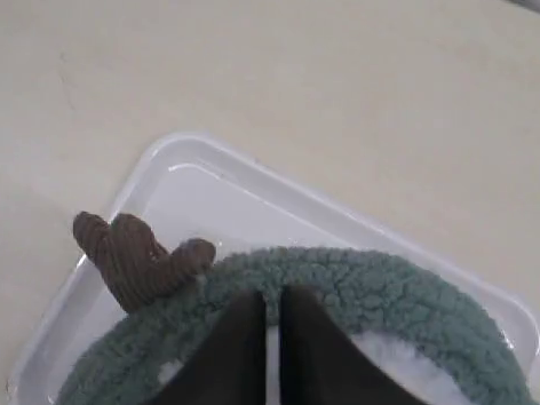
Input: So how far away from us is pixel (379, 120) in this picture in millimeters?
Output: 360 mm
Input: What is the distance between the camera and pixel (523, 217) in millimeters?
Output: 359 mm
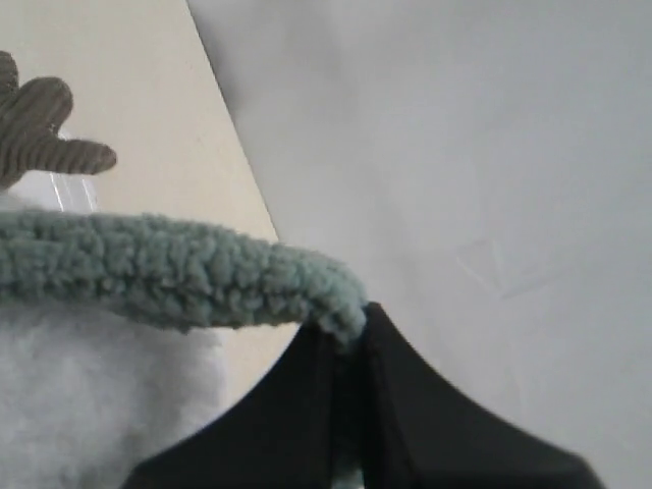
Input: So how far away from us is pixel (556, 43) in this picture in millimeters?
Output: 301 mm
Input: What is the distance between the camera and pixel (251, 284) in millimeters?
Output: 96 mm
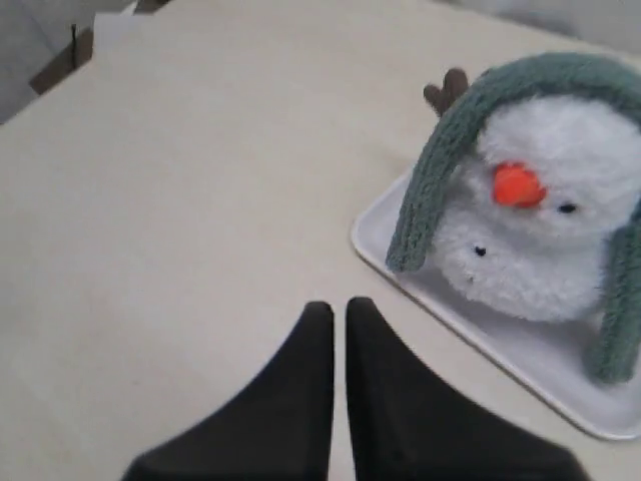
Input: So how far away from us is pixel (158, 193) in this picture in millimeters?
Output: 537 mm
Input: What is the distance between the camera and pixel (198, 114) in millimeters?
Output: 600 mm
